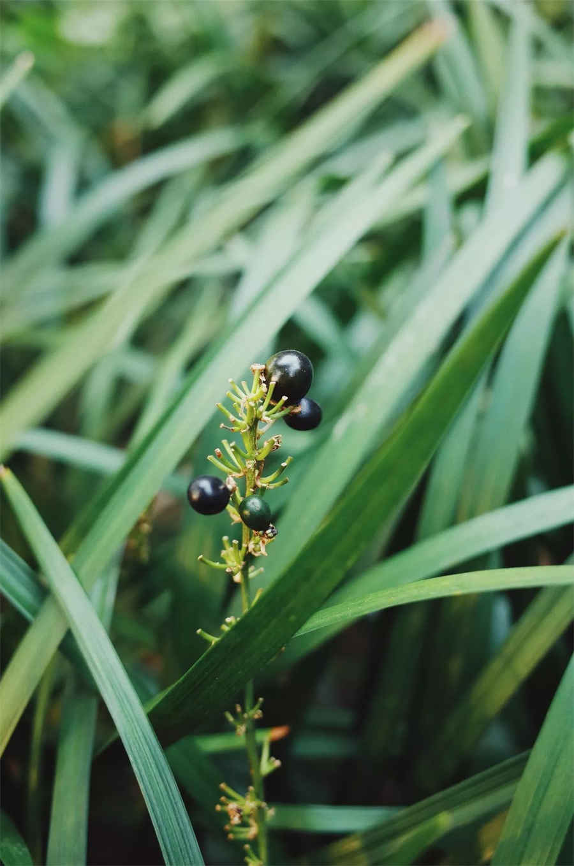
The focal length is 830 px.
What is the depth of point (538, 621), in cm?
15.7
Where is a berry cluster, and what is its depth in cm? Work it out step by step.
Position in the image: (253, 456)
Edge pixels: (217, 513), (296, 351)
Size in the image = √((296 − 217)² + (513 − 351)²) = 180 px
True size ≈ 2.4 cm
Depth = focal length × true size / size in the image = 830 × 2.4 / 180 = 11.1 cm
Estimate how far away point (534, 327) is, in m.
0.18
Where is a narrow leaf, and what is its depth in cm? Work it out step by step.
Position in the image: (338, 532)
Edge pixels: (171, 736), (549, 251)
Size in the image = √((549 − 171)² + (736 − 251)²) = 615 px
True size ≈ 8.6 cm
Depth = focal length × true size / size in the image = 830 × 8.6 / 615 = 11.6 cm
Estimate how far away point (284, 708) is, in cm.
17.7
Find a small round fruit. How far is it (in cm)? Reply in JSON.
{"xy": [289, 374], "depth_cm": 10.8}
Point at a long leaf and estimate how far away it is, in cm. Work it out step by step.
Position in the image: (398, 372)
Edge pixels: (259, 583), (547, 164)
Size in the image = √((547 − 259)² + (583 − 164)²) = 508 px
True size ≈ 9.6 cm
Depth = focal length × true size / size in the image = 830 × 9.6 / 508 = 15.7 cm
